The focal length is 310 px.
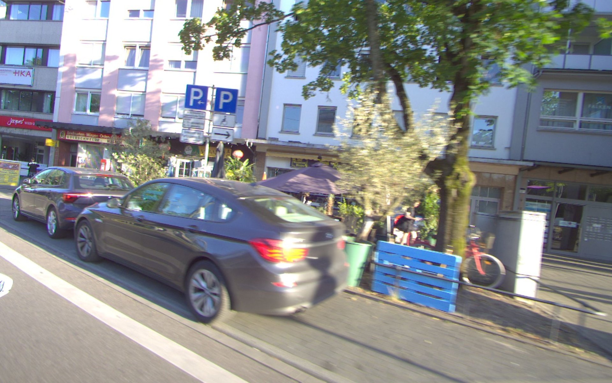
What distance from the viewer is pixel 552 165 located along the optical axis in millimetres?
13420

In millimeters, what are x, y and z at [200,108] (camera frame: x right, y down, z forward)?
(-2654, -2199, 7837)

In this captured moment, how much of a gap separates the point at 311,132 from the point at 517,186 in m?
10.3

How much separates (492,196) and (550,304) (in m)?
10.5

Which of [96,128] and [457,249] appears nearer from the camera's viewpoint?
[457,249]

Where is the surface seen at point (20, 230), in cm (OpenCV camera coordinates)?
(-648, 66, 711)

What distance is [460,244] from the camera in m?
5.55

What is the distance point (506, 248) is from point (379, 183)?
126 inches

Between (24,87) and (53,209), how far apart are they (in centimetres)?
3080

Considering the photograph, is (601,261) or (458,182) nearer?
(458,182)

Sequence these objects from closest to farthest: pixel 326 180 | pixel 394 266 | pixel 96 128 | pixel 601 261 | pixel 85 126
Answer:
pixel 394 266 → pixel 326 180 → pixel 601 261 → pixel 96 128 → pixel 85 126

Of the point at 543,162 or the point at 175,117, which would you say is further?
the point at 175,117

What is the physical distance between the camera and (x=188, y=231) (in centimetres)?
366

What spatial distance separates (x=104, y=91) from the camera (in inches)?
778

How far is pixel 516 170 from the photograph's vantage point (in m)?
14.7

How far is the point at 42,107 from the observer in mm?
28417

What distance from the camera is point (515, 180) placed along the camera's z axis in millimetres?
14851

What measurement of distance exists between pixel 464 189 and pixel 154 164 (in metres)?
8.22

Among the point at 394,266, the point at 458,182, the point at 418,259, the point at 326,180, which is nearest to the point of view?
the point at 418,259

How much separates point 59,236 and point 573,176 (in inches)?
751

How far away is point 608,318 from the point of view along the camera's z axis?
5.51m

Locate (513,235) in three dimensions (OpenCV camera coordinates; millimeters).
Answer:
(3939, 645, 6016)

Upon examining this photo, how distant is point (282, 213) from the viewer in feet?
14.0
